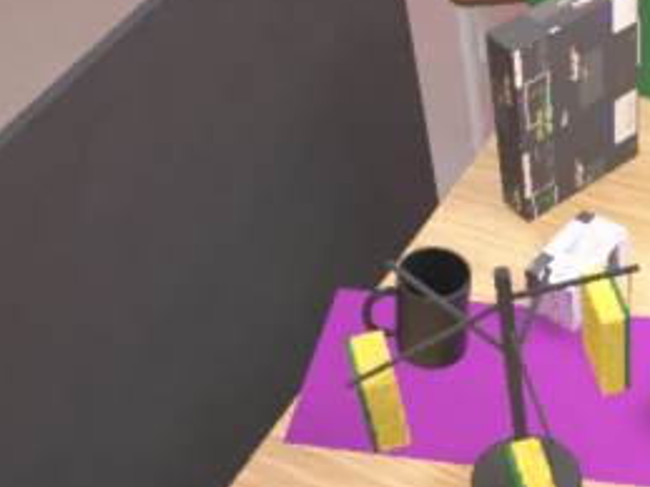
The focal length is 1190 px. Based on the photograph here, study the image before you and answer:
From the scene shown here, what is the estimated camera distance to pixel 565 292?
141.3cm

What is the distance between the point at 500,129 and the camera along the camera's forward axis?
153.4 cm

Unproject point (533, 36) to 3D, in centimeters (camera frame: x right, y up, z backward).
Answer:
(24.9, 24.7, -142.0)

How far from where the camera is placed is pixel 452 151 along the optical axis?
9.474ft

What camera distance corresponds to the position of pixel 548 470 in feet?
3.575

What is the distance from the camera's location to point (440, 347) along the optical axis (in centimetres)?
125.7

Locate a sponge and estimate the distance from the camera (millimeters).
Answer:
[608, 332], 1094 millimeters

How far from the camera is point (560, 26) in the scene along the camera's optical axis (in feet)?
4.673

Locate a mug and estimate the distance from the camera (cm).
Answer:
(427,312), 122.0 cm

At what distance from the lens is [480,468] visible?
1329 millimetres

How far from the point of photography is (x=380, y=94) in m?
1.923
